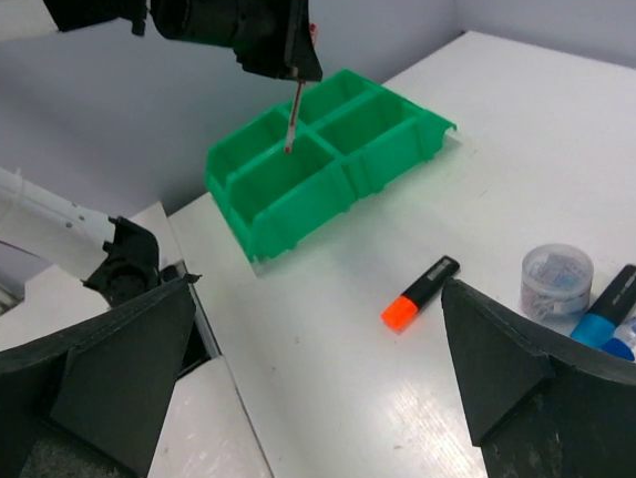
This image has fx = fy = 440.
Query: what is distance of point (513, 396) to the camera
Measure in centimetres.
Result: 9.0 centimetres
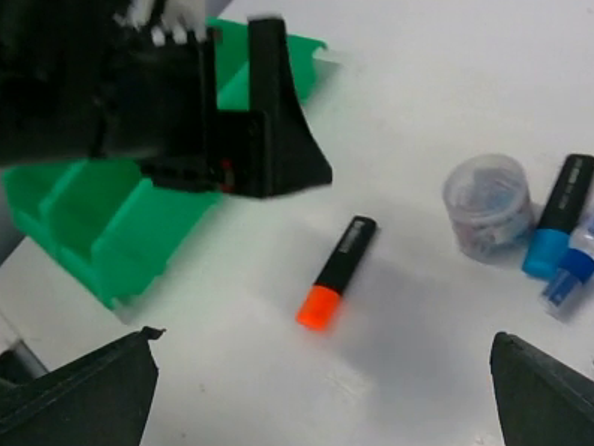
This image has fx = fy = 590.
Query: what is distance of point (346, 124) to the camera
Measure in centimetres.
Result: 59.0 centimetres
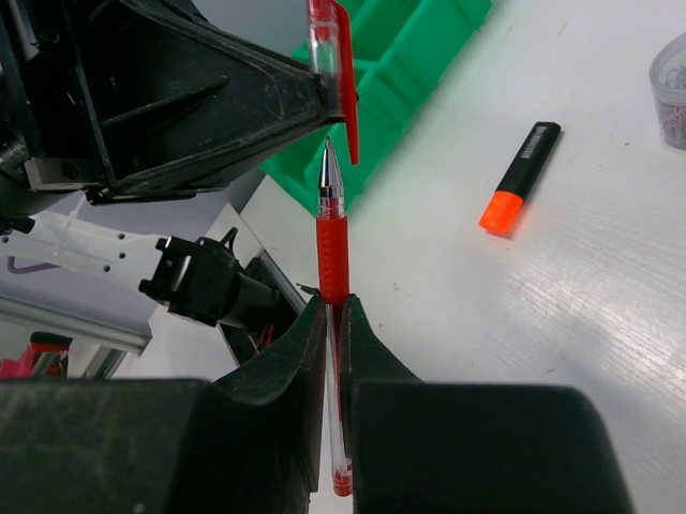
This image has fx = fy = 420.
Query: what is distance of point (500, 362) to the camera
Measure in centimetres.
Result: 31.0 centimetres
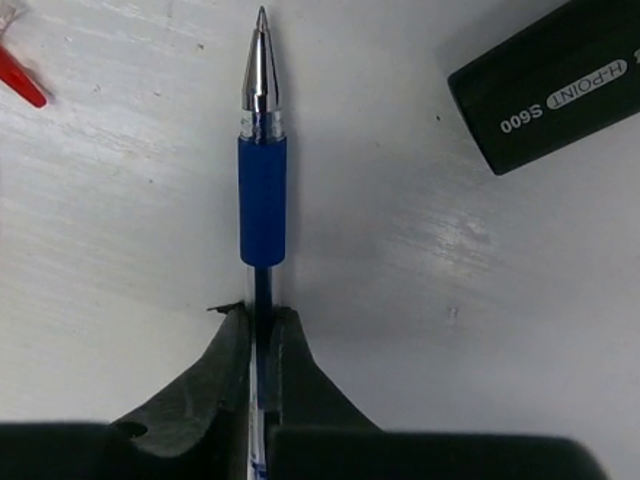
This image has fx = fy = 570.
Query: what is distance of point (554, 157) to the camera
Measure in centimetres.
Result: 12.8 centimetres
